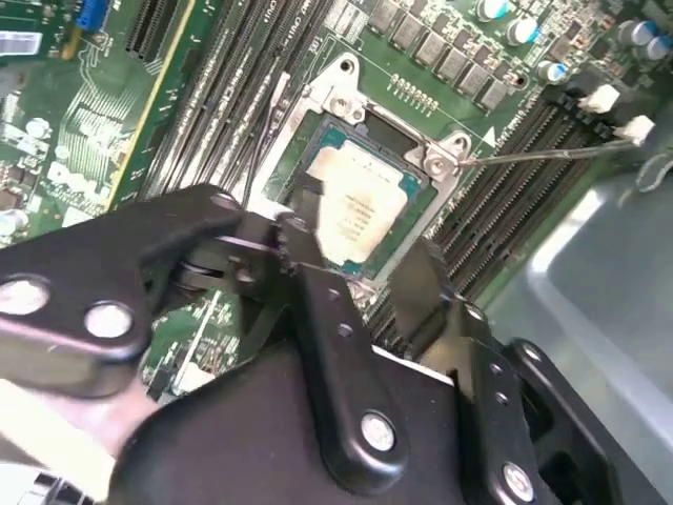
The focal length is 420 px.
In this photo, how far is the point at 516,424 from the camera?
8.2cm

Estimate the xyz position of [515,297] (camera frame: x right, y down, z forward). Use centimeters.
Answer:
(8.7, 2.3, 20.0)

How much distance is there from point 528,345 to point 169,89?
14.1 centimetres

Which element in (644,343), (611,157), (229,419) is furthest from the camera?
(611,157)

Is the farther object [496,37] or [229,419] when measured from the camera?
[496,37]

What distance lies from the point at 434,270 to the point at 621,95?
0.102 meters

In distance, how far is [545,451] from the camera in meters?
0.099

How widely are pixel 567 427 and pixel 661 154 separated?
12.9 centimetres

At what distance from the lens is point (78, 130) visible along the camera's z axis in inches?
6.61

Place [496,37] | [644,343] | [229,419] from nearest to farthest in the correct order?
[229,419] → [644,343] → [496,37]

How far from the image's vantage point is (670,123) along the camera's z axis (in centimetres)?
16.8

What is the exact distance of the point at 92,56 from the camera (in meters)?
0.156

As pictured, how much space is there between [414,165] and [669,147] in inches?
3.93

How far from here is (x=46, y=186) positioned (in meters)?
0.178

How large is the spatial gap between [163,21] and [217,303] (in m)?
0.123

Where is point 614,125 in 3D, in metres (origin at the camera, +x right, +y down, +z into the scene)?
(0.110, -0.049, 0.162)

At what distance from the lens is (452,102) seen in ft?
0.554

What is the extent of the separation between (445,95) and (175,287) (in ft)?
0.423

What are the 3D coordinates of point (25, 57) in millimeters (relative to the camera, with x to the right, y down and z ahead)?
(-95, -59, 127)

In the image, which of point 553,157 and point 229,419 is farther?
point 553,157

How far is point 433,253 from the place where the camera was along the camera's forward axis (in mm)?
150

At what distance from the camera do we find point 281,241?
0.343ft
